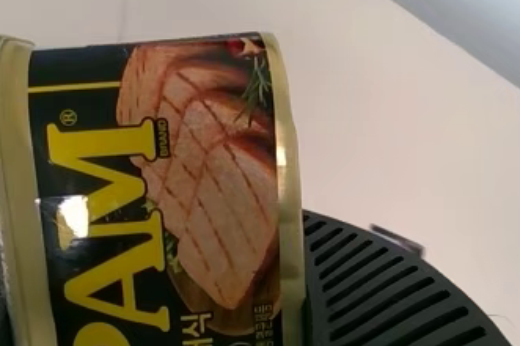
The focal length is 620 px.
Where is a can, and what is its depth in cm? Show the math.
Position in the image: (168, 283)
Opposite edges: (6, 297), (303, 256)
Apparent span = √((303 − 6)² + (297 − 256)²) = 300 px
Actual span ≈ 4.7 cm
Depth = focal length × actual span ÷ apparent span = 620 × 4.7 ÷ 300 = 9.7 cm
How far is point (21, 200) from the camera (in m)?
0.092
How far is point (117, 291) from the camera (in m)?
0.095
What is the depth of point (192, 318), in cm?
9.6
